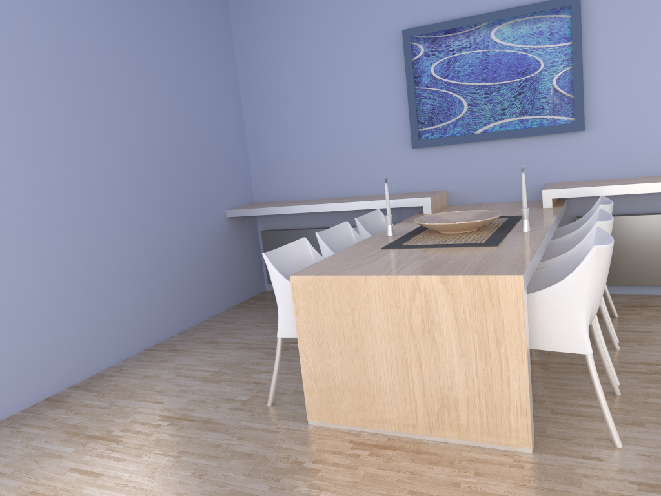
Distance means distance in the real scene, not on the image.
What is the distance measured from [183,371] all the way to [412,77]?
2729 mm

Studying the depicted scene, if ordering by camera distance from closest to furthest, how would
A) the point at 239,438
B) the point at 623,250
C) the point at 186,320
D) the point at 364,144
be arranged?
the point at 239,438 < the point at 623,250 < the point at 186,320 < the point at 364,144

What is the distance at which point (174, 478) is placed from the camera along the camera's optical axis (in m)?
2.35

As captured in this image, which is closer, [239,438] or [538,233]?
[239,438]

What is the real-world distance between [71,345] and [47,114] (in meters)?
1.40

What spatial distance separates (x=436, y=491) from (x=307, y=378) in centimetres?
80

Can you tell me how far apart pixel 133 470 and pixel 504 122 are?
3.32 m

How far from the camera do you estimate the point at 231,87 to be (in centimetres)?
508

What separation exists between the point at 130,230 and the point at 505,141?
9.19 feet

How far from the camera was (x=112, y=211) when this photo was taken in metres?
3.84

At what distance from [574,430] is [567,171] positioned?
2.31m

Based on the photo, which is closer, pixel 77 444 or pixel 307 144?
pixel 77 444

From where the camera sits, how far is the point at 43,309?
3.36 m

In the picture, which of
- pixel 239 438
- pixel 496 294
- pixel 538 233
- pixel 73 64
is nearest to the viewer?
pixel 496 294

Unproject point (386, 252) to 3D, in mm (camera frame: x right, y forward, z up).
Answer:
(282, 2855, -24)

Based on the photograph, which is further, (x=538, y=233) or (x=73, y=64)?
(x=73, y=64)

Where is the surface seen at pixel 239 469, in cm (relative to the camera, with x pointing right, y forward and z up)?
(-37, 236, -91)

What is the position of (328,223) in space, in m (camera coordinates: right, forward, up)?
(-0.02, 5.07, 0.22)

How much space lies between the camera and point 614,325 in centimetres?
353

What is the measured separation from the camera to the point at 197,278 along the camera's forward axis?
461 cm

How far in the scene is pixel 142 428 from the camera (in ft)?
9.30

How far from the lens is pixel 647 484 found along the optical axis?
1980mm

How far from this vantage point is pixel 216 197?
4.85 meters
